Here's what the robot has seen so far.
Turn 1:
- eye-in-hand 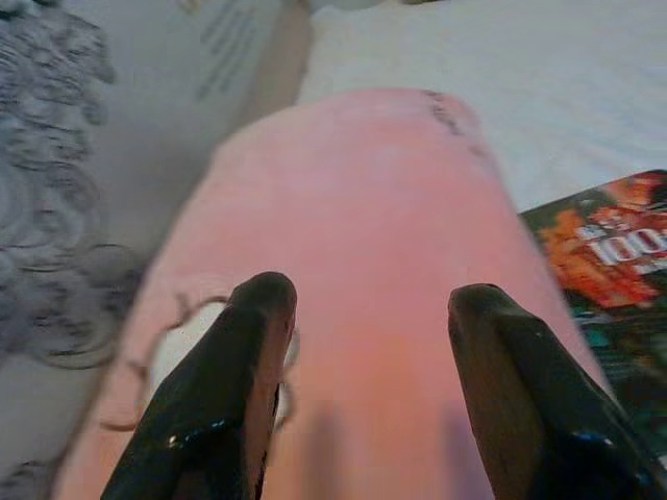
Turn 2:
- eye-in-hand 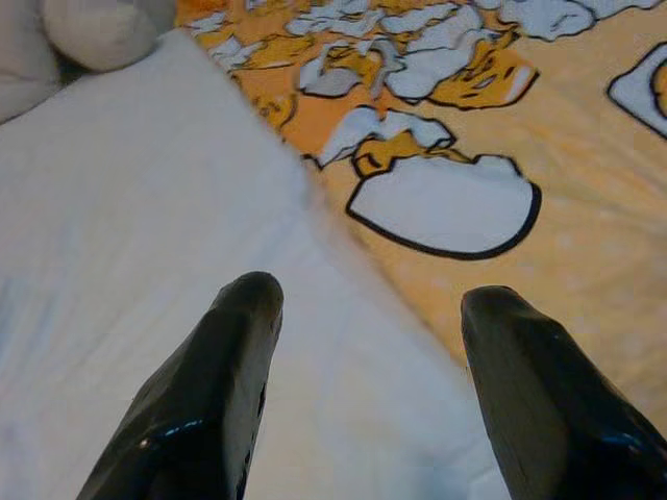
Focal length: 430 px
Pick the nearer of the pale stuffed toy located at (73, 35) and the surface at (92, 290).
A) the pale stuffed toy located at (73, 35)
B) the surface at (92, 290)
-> B) the surface at (92, 290)
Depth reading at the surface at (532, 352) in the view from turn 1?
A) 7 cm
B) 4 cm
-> A) 7 cm
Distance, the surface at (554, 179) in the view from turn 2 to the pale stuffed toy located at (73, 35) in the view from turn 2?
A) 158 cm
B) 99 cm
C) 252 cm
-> B) 99 cm
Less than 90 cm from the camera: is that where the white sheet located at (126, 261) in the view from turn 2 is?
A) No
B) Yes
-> B) Yes
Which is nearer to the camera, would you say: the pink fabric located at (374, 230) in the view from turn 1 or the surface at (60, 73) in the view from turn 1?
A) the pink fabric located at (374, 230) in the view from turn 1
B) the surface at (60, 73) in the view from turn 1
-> A) the pink fabric located at (374, 230) in the view from turn 1
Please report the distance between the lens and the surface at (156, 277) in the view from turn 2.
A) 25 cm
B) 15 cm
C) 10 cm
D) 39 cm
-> D) 39 cm
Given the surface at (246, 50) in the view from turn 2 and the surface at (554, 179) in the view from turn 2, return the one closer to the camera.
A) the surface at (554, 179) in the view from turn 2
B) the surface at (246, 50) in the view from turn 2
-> A) the surface at (554, 179) in the view from turn 2
